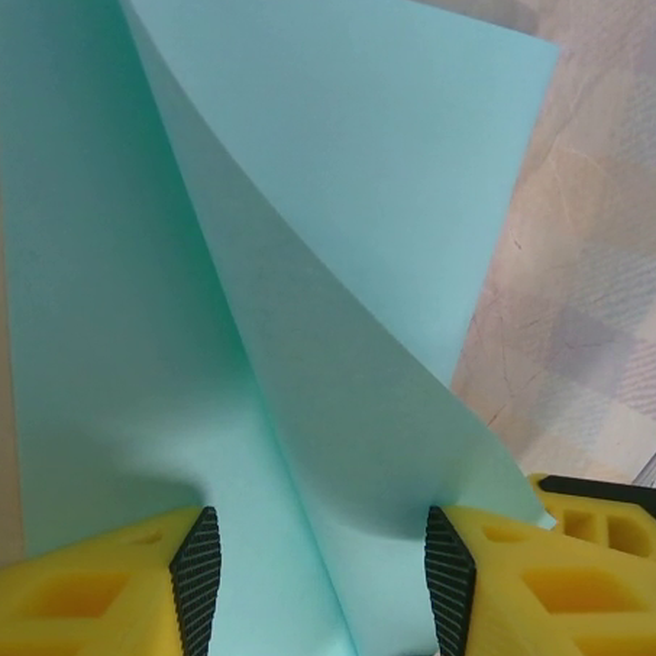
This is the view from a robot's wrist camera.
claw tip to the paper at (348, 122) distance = 6.4 cm
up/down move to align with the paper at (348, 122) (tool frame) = 6.2 cm up
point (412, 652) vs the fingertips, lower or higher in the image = lower
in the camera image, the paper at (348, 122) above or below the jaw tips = above
